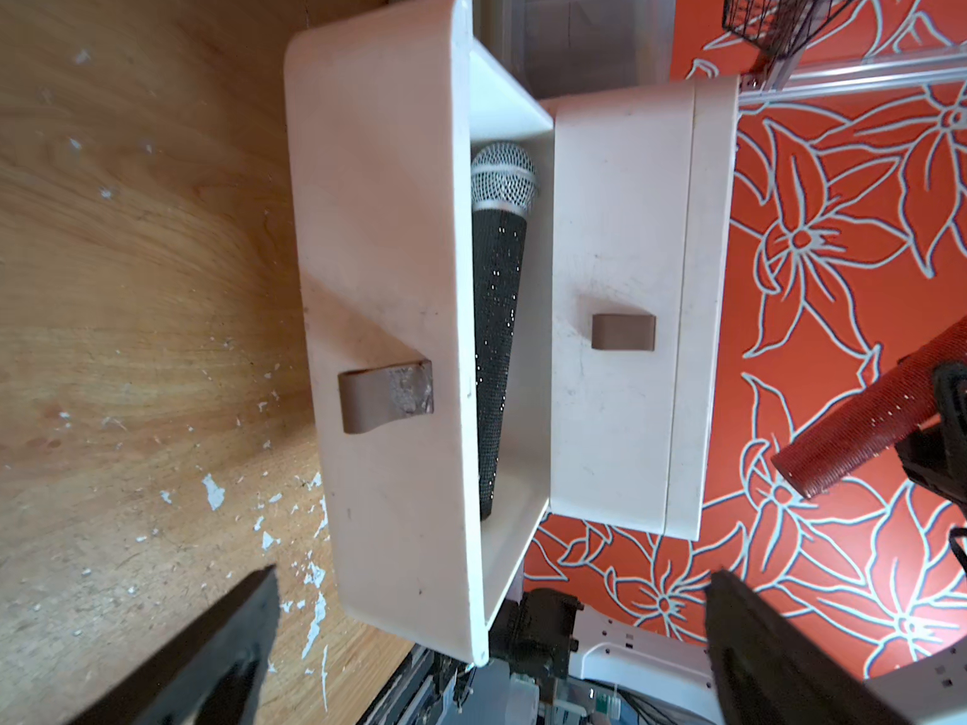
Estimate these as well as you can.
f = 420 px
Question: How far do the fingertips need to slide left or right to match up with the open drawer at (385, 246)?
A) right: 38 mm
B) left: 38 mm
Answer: B) left: 38 mm

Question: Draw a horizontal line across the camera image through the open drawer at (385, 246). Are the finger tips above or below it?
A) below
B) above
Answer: A) below

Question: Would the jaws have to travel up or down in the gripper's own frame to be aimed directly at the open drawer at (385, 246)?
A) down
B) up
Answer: B) up

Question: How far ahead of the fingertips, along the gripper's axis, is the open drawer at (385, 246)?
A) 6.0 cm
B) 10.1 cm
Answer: B) 10.1 cm

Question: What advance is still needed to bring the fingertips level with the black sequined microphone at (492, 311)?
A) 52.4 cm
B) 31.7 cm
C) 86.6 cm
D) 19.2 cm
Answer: D) 19.2 cm

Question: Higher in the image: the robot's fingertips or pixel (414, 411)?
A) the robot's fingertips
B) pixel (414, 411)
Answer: B) pixel (414, 411)

